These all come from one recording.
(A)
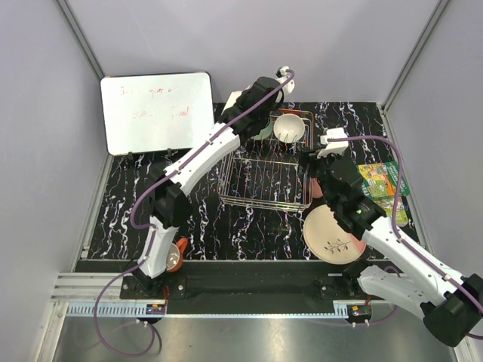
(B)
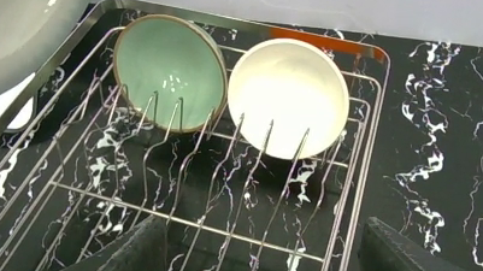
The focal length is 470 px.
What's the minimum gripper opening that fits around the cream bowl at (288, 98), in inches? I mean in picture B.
4.6in.
